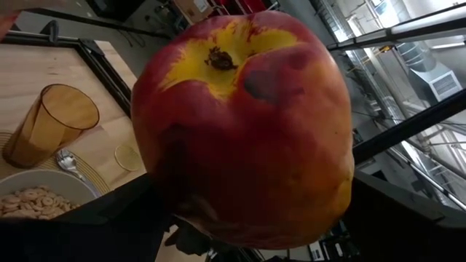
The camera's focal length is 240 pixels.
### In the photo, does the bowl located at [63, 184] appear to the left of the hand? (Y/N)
Y

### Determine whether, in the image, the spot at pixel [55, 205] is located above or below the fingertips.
below

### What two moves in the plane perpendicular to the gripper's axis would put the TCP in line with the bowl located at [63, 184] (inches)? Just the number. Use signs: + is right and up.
(-12.4, -6.8)

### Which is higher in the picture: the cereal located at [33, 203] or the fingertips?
the fingertips

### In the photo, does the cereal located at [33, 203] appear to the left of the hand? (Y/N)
Y

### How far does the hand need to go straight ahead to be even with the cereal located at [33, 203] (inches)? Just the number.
8.0

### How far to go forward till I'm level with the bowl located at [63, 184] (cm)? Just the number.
26.2

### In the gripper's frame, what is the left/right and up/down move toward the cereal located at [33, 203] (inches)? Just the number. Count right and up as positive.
(-12.7, -6.7)

